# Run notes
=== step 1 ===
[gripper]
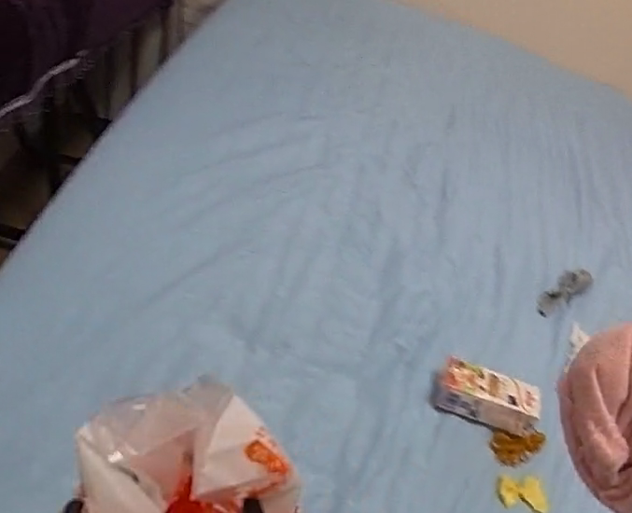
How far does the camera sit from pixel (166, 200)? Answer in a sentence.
I'd say 29.5 in.
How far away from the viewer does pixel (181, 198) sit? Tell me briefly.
Around 29.8 in.
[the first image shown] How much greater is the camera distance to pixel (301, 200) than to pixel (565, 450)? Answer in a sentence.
My estimate is 6.8 in.
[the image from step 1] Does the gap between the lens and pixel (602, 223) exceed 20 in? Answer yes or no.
Yes
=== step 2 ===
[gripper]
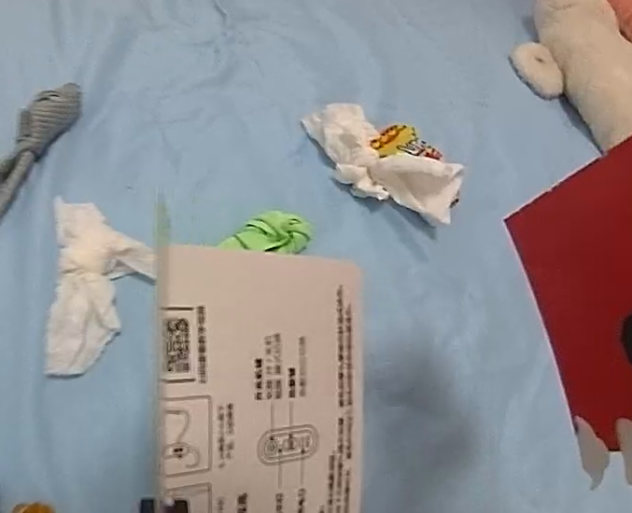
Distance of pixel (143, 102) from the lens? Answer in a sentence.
The camera is 16.9 in from pixel (143, 102).
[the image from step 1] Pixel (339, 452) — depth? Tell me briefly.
Around 22.1 in.
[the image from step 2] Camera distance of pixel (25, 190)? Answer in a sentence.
The depth is 14.2 in.
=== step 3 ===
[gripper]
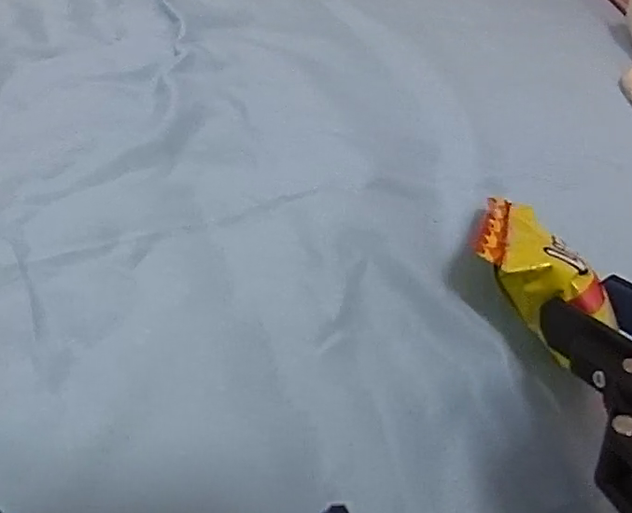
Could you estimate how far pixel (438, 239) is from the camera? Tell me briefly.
Roughly 9.0 in from the viewpoint.
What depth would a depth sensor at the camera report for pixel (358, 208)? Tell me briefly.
Around 8.9 in.
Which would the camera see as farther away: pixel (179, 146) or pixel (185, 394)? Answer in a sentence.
Pixel (179, 146) sits farther back.
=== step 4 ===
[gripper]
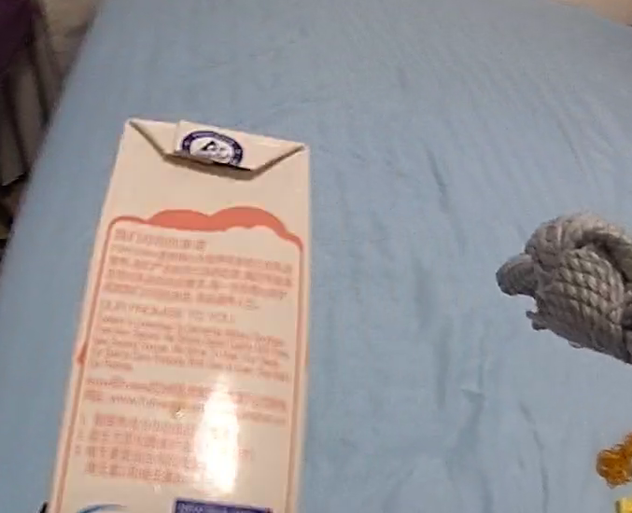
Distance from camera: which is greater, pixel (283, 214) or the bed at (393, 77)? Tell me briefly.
Farther: the bed at (393, 77)
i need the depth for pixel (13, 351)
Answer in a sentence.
I'd estimate 19.7 in.
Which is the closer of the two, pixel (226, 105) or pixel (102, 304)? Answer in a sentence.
Pixel (102, 304) is the nearer one.
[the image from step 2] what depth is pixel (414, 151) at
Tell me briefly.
Looks like 17.4 in.
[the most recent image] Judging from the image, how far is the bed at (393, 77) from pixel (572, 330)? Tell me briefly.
approx 30.9 in
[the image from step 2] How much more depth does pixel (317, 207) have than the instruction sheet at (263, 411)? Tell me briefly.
Estimated 10.9 in.
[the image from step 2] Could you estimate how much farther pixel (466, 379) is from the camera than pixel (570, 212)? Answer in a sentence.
Depth difference is 8.3 in.
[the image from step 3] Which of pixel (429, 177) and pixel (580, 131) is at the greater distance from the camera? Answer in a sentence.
It would be pixel (580, 131).
